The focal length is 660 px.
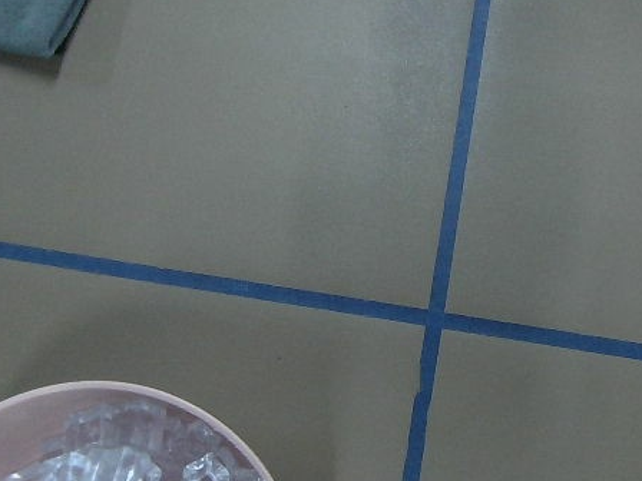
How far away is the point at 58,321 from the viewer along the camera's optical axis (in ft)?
1.378

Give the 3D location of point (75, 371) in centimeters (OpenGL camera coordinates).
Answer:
(-14.8, -7.9, -41.3)

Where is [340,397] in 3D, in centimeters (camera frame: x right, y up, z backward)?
(1.2, -9.4, -39.7)

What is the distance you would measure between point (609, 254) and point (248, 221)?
0.743 ft

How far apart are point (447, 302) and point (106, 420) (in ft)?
0.661

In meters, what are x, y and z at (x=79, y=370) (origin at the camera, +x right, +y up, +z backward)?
(-0.145, -0.079, -0.413)

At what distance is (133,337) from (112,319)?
1.7 centimetres

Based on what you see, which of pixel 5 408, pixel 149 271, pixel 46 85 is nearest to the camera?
pixel 5 408

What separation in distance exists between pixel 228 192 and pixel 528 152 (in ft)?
0.630

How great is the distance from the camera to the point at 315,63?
17.22 inches

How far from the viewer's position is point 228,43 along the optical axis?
1.461 feet

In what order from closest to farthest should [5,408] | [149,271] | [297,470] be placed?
1. [5,408]
2. [297,470]
3. [149,271]

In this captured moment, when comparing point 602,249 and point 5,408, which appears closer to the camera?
point 5,408

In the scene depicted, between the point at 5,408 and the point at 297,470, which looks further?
the point at 297,470

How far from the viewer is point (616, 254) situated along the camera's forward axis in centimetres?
39.8

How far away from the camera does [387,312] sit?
404 millimetres

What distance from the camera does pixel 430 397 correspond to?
0.392 meters

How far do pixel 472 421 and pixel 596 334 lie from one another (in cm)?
9.3

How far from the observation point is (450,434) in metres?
0.387

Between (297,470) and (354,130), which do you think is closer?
(297,470)

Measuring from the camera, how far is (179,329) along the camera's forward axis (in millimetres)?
413

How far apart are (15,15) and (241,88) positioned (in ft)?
0.490

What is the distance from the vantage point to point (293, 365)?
15.85 inches
